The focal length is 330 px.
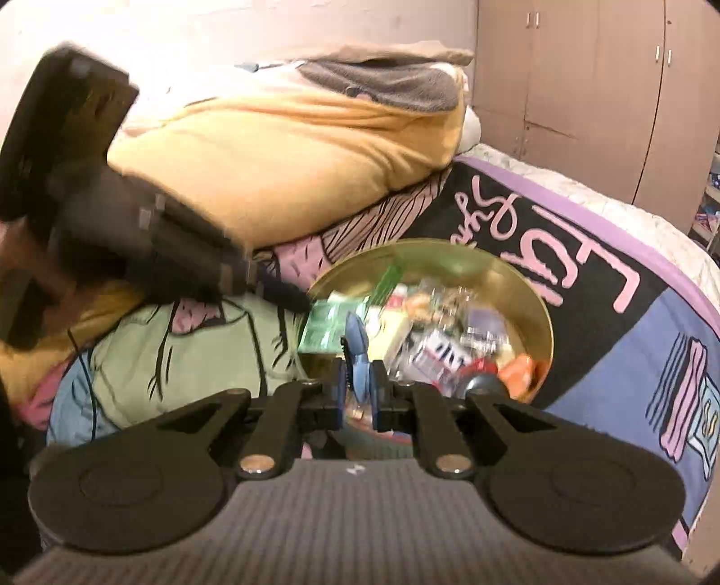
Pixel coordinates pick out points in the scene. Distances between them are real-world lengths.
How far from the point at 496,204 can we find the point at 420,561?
63.5 cm

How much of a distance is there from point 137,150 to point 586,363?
0.686m

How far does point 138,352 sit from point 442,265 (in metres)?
0.436

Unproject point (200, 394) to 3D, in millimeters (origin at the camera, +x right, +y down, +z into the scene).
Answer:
(-186, 129, 355)

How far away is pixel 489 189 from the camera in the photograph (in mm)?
616

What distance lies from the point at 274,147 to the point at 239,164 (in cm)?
6.6

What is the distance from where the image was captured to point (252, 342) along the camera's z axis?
1.345ft

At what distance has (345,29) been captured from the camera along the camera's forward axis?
1136mm

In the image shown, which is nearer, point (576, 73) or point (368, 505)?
point (368, 505)

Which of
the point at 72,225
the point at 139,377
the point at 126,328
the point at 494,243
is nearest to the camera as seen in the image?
the point at 72,225

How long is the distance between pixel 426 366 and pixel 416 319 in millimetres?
60

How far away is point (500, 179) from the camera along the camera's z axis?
64.6 cm

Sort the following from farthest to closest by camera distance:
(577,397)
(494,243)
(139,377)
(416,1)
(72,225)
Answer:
(416,1), (494,243), (139,377), (577,397), (72,225)

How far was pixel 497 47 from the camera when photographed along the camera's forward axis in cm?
157.7

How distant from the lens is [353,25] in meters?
1.150

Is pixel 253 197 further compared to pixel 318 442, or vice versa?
pixel 253 197

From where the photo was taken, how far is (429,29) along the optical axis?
1.402 m

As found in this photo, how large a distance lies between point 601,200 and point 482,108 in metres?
1.695

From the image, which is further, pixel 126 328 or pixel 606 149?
pixel 606 149

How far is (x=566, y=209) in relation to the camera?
0.556 m

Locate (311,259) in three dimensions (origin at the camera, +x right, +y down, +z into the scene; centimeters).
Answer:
(-7.1, -4.2, 52.0)

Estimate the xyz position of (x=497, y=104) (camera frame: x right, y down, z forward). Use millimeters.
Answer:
(914, -1183, 1804)

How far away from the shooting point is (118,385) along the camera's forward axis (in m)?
0.352
